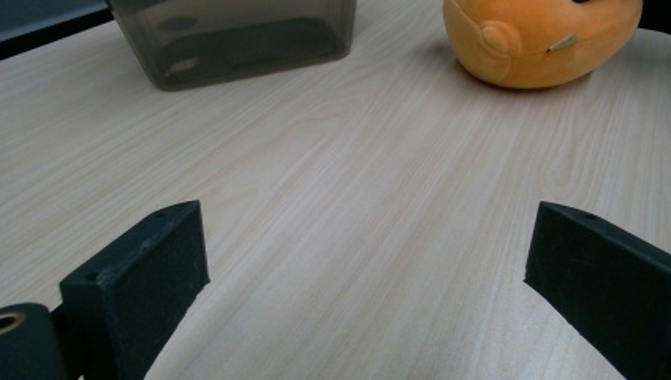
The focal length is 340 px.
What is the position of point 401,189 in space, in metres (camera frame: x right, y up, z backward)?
(0.042, 0.001, -0.222)

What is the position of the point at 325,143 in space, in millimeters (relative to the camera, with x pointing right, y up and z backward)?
(-8, 35, -256)

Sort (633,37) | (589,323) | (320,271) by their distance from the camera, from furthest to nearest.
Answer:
(633,37) > (320,271) > (589,323)

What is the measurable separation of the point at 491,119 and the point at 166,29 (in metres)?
0.267

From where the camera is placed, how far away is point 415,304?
0.169m

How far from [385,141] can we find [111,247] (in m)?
0.210

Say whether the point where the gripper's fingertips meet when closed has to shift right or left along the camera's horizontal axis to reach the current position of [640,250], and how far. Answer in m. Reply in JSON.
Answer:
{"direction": "right", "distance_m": 0.047}

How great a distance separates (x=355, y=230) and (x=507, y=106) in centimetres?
17.8

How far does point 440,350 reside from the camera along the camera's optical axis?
0.507ft

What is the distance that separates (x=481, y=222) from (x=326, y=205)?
9.3cm

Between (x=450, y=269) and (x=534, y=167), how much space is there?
10.7 centimetres

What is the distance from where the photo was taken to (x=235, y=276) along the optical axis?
0.183 m

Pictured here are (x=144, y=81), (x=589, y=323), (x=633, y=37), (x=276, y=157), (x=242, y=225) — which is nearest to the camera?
(x=589, y=323)

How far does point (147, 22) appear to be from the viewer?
10.39 inches

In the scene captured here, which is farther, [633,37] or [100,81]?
[633,37]

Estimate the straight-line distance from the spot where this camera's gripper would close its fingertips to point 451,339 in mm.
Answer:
87

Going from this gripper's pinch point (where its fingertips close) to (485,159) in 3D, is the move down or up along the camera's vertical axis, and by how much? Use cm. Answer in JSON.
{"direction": "up", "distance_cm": 2.9}

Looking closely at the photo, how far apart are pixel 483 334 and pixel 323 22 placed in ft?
0.905

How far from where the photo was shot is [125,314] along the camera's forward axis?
0.061m

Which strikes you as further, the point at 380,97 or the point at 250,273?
the point at 380,97

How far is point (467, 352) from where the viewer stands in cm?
15.3

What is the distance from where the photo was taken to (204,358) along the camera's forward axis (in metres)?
0.155

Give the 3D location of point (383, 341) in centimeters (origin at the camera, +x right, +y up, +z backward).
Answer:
(2.2, -7.0, -15.8)

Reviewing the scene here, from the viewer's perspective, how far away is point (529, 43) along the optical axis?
9.98 inches

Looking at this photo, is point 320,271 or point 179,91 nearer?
point 320,271

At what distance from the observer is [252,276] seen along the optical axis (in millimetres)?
182

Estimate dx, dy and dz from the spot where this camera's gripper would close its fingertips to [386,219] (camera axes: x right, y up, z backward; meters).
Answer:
(0.021, -0.010, -0.093)
